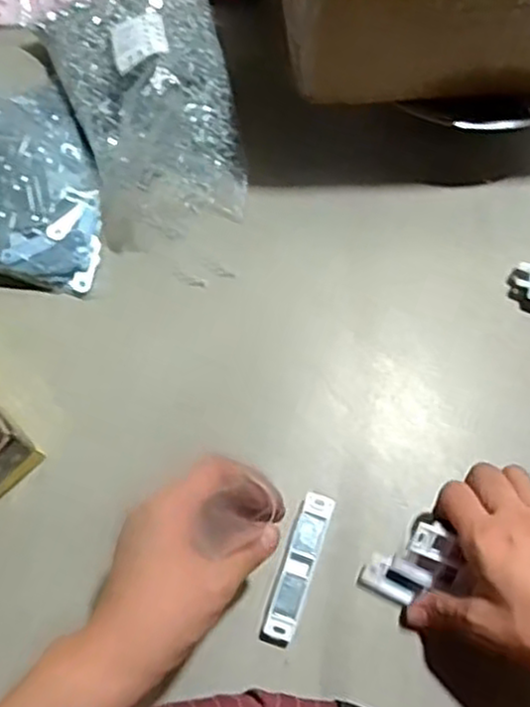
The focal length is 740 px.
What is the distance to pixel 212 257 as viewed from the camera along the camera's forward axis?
594 millimetres

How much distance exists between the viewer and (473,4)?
460mm

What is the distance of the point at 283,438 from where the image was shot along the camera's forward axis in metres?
0.569

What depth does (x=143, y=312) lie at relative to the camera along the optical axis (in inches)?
22.93

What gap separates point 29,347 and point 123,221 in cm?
12.8

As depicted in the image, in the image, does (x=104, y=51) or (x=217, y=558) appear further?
(x=104, y=51)

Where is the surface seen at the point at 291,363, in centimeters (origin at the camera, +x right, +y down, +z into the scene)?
(2.1, 0.8, 57.8)

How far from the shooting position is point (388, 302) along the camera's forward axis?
22.74 inches

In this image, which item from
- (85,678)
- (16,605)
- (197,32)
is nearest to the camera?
(85,678)

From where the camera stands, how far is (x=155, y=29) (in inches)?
22.09

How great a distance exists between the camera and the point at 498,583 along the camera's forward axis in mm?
437

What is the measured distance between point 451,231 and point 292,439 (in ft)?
0.669

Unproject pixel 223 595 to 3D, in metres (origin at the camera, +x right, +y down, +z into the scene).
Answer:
(-0.022, 0.128, 0.407)

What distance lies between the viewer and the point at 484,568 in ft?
1.453

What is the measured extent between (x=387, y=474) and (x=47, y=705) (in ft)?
0.874

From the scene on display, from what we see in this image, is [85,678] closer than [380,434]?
Yes

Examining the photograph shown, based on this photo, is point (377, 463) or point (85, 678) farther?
point (377, 463)

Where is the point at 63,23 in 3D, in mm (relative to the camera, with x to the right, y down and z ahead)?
(-168, -275, 605)

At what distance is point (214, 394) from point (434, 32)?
30.6cm

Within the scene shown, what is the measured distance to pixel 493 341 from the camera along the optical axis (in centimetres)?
58.0

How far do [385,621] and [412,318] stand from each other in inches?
8.67

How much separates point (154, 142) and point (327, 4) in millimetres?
195

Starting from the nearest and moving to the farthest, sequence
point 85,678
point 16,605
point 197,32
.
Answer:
point 85,678 < point 16,605 < point 197,32
